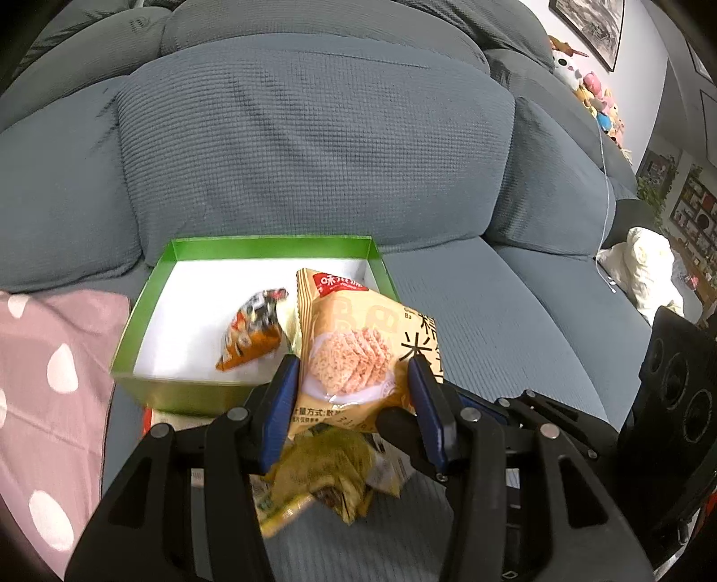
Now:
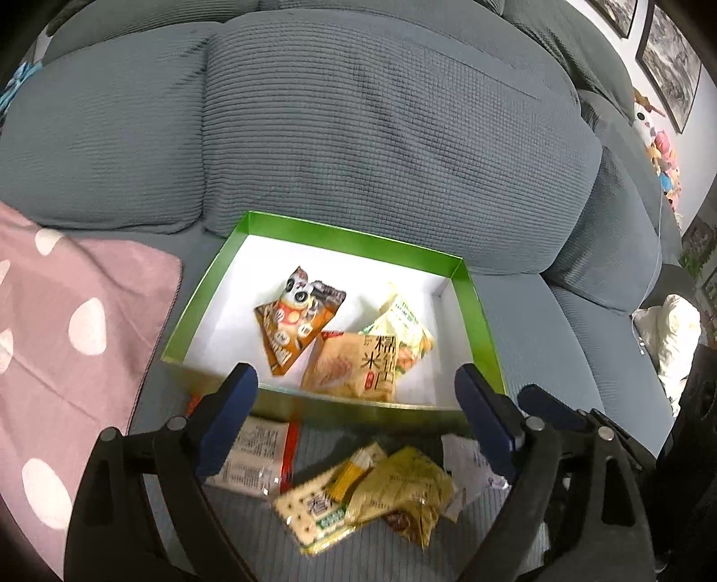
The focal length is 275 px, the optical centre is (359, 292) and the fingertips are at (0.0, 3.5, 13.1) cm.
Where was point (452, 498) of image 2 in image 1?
[381, 468]
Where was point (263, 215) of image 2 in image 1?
[184, 241]
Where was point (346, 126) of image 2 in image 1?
[237, 145]
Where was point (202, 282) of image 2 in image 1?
[136, 308]
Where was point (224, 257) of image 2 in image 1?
[155, 284]
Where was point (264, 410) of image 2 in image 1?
[207, 407]
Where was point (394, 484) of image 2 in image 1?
[310, 458]
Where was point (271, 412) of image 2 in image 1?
[212, 408]
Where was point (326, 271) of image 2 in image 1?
[249, 277]
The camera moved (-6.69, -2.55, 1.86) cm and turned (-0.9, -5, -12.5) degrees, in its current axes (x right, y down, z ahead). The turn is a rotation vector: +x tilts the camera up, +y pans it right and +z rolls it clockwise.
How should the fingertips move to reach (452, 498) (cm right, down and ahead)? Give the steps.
In image 1: (381, 468)
Lens distortion: too large to triangulate
Estimated depth ≈ 15.4 cm
Right of the camera ≈ 7.0 cm
Down from the camera ≈ 15.3 cm
Offset = (right, down, depth) − fingertips = (7.0, 15.3, 15.4) − (0.0, 3.5, 13.1) = (7.0, 11.8, 2.3) cm
Between the fingers? no
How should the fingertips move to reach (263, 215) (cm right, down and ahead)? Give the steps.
In image 1: (184, 241)
Lens distortion: too large to triangulate
Estimated depth ≈ 28.9 cm
Right of the camera ≈ -10.8 cm
Down from the camera ≈ -8.7 cm
Offset = (right, down, depth) − fingertips = (-10.8, -8.7, 28.9) − (0.0, 3.5, 13.1) = (-10.8, -12.2, 15.8) cm
Between the fingers? no
